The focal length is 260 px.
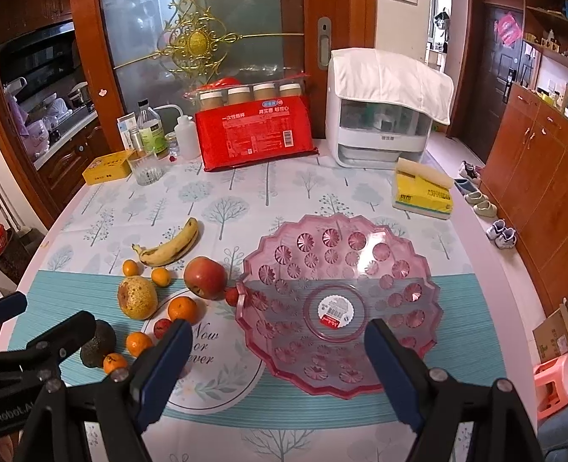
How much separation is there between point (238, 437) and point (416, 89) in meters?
0.702

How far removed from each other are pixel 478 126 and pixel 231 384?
3.341 metres

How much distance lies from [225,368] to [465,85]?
11.362 ft

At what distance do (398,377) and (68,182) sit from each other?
1.869 metres

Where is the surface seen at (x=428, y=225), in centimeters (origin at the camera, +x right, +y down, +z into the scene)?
(31.0, -1.7, 49.0)

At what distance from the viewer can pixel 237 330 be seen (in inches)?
13.78

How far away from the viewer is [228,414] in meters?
0.263

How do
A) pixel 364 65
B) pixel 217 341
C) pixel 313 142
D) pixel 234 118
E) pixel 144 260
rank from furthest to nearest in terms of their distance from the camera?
pixel 313 142 → pixel 234 118 → pixel 364 65 → pixel 144 260 → pixel 217 341

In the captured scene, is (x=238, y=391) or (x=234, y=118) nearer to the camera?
(x=238, y=391)

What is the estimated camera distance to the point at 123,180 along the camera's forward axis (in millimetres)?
658

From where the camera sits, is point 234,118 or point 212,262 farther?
point 234,118

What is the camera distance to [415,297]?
12.87 inches

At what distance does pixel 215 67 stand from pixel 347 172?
0.488m

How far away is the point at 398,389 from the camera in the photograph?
76 millimetres

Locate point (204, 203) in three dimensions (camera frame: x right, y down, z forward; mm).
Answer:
(-175, -63, 554)

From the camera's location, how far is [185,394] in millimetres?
279

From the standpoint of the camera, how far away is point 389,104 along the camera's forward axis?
1.544ft

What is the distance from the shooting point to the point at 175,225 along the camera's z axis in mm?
510

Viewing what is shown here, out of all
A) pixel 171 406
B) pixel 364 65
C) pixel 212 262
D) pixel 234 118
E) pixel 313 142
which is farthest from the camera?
pixel 313 142

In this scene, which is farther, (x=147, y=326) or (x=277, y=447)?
(x=147, y=326)

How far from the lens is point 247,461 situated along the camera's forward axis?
218 mm

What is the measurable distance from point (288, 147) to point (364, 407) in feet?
1.920

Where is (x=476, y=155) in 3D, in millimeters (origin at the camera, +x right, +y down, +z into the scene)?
(2262, -937, 2323)
